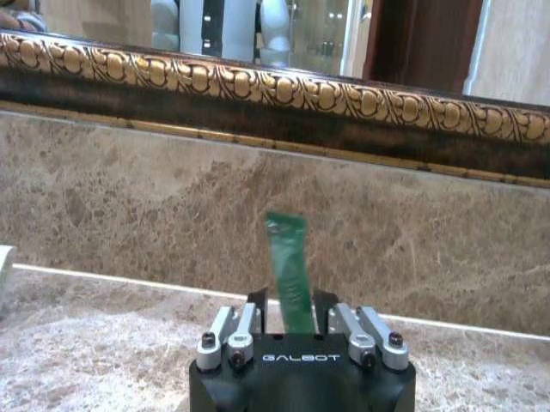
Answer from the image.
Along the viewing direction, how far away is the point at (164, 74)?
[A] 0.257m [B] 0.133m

[A] 0.257m

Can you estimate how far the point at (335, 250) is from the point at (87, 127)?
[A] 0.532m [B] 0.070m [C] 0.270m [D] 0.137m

[C] 0.270m

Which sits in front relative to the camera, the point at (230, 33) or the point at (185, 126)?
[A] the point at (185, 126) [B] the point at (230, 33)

[A] the point at (185, 126)

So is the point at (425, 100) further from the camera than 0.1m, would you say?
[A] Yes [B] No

[A] Yes

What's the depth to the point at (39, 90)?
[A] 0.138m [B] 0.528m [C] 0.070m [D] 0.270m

[D] 0.270m

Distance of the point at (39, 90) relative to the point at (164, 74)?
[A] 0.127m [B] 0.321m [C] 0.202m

[A] 0.127m

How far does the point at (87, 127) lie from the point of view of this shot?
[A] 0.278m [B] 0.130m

[A] 0.278m

